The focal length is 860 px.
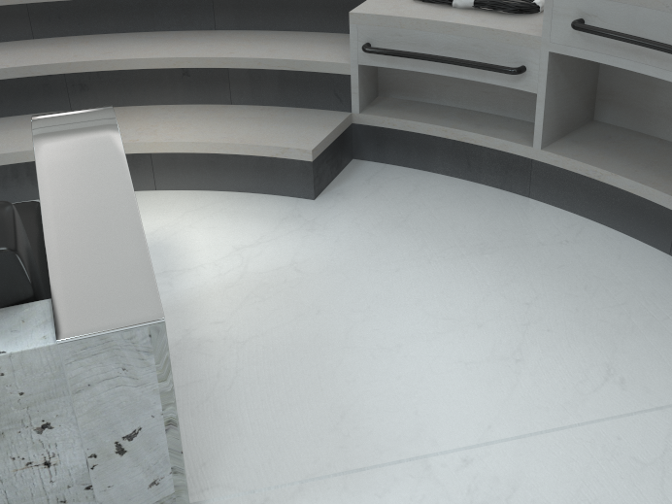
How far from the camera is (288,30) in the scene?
324 centimetres

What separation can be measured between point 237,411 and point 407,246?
82cm

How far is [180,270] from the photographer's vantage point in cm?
240

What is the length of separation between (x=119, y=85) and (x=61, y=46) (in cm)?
32

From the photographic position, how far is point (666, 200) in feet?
7.64

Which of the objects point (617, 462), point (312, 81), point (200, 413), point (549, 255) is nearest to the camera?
point (617, 462)

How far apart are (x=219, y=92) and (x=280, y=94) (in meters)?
0.22

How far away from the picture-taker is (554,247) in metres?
2.44

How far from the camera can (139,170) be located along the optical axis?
2824 millimetres

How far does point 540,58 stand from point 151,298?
1.63m

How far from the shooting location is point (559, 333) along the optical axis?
2076mm

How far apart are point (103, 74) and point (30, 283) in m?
1.94

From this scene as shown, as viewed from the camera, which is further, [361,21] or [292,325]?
[361,21]

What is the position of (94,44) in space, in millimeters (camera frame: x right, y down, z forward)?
(-887, -764, 3163)

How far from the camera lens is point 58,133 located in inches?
60.9

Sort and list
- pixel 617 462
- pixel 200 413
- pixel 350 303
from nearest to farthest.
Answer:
pixel 617 462
pixel 200 413
pixel 350 303

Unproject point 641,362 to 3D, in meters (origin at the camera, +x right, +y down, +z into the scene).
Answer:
(0.70, 0.25, 1.97)

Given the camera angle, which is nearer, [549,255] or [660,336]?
[660,336]

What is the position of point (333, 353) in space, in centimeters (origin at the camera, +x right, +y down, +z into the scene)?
(-1, 24, 204)

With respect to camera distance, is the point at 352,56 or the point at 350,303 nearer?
the point at 350,303

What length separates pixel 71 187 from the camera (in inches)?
56.4

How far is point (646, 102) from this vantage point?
2657 mm

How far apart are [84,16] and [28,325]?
230 centimetres
